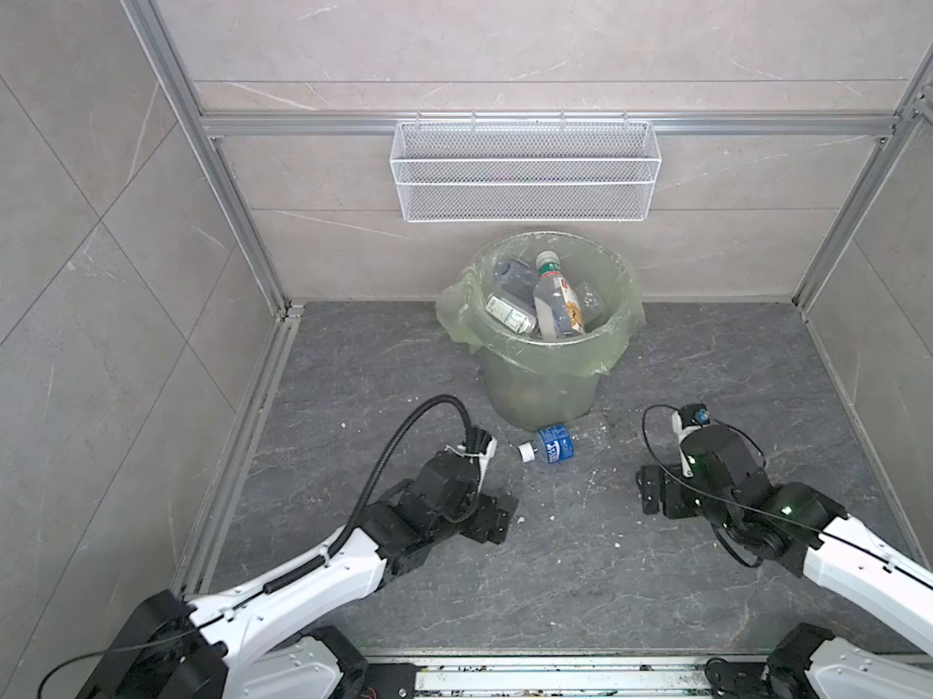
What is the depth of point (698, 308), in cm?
122.3
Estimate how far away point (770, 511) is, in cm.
56.3
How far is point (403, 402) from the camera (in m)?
1.063
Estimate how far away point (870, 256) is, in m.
1.064
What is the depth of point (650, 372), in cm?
110.9
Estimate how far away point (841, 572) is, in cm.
51.3
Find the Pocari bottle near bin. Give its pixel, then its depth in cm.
(556, 444), 93.8 cm
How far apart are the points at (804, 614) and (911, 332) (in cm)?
51.5
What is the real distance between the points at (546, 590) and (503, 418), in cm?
31.4
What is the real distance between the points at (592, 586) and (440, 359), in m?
0.525
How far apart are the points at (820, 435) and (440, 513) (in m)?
0.754
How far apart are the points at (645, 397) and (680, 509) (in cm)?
36.6
